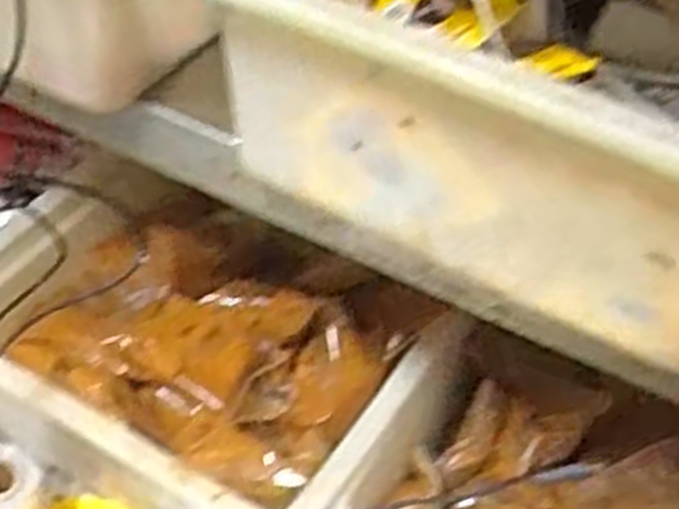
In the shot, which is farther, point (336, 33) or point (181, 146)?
point (181, 146)

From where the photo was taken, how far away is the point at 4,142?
90.5 centimetres

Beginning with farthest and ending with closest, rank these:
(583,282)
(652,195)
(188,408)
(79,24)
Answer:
(188,408)
(79,24)
(583,282)
(652,195)

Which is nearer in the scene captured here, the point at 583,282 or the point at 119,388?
the point at 583,282

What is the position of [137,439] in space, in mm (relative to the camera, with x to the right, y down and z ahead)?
(-118, 108, 591)

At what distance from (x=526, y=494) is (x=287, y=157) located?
308 millimetres

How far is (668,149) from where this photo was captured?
0.356 m

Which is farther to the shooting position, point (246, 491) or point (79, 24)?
point (246, 491)

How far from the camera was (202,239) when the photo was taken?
71.7 centimetres

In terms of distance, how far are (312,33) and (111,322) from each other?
1.056 ft

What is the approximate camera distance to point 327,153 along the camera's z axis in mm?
455

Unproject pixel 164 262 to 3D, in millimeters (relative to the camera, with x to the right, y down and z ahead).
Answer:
(-122, 6, 718)

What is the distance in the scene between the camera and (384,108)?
1.373 feet

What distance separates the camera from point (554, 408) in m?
0.676

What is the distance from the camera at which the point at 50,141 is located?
90.8cm

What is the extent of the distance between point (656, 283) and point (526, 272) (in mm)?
55

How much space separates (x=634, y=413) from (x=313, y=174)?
30.7 cm

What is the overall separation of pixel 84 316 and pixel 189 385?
9.0 cm

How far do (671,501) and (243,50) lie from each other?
405 millimetres

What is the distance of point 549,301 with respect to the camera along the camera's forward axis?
44.5 cm

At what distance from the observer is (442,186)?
1.434 ft

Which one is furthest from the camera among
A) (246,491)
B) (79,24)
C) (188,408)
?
(188,408)

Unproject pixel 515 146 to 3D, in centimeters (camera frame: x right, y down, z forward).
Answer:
(6.4, -3.9, 39.8)
